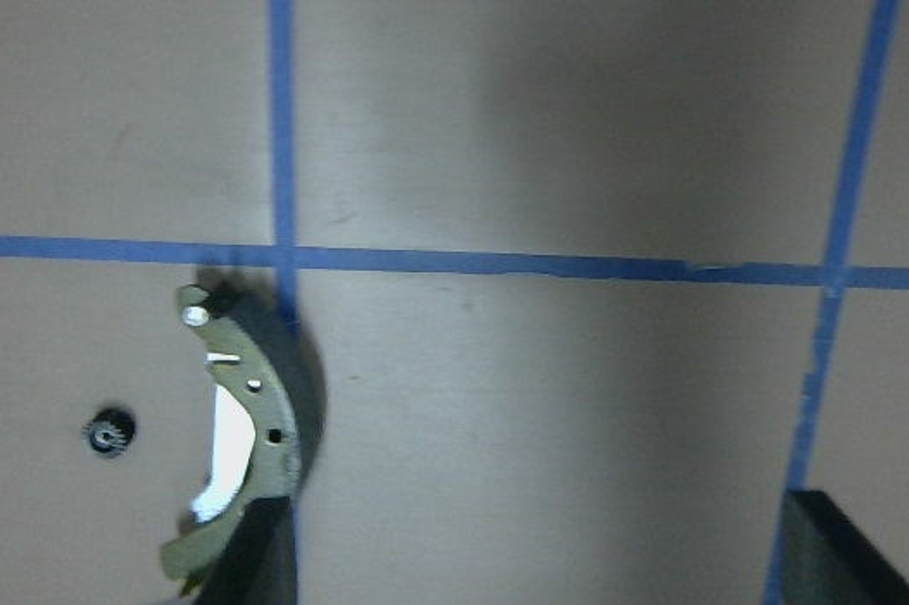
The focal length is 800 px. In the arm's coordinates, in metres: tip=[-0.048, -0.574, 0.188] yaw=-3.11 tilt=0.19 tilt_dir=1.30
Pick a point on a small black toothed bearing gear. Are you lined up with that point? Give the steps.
Small black toothed bearing gear: pixel (111, 431)
Where the gripper would land: (523, 233)
Gap right in the image ≈ -0.190 m
Gap up in the image ≈ -0.095 m
Image right, in the arm's axes = (cos(yaw), sin(yaw)) = (cos(-3.11), sin(-3.11)) = (-1.000, -0.032)
Image up, in the arm's axes = (-sin(yaw), cos(yaw)) = (0.032, -1.000)
Move = gap right · image right + gap up · image up = -0.190 · (-1.000, -0.032) + (-0.095) · (0.032, -1.000) = (0.187, 0.101) m
Goal = tip + move = (-0.048, -0.574) + (0.187, 0.101) = (0.139, -0.473) m
Length of the move = √(0.187² + 0.101²) = 0.213 m
Lined up (within 0.02 m)? 0.213 ≥ 0.02, so no
